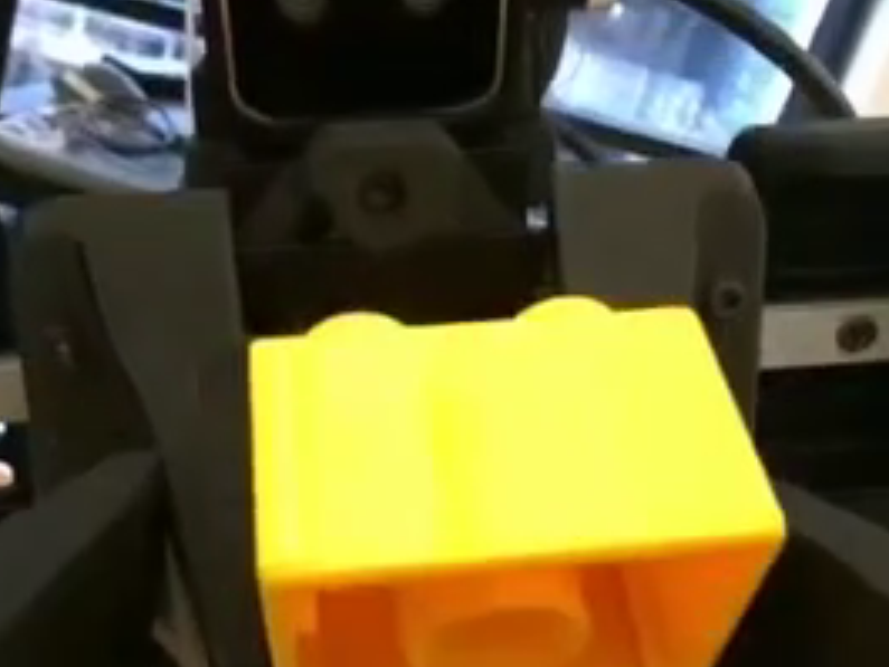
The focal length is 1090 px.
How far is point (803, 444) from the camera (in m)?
0.189
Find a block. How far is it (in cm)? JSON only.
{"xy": [511, 558], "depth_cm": 6.8}
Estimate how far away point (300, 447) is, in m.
0.074
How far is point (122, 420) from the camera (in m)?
0.148
